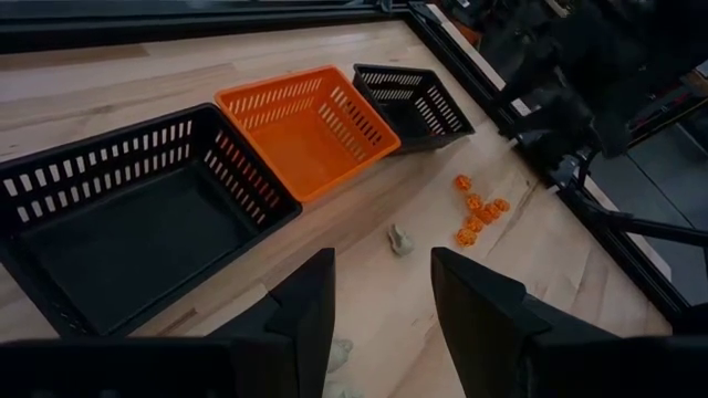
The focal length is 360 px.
The depth at the orange basket located at [301, 114] is 15.5 inches.
Lining the jaws up with the orange basket located at [301, 114] requires a translation of 2.8 inches left and 0.5 inches up.
Ignoring sideways offset, the black basket located at [136, 206] is ahead of the fingertips along the gripper's axis by 5.8 inches.
With respect to the fingers, the black basket located at [136, 206] is located on the left.
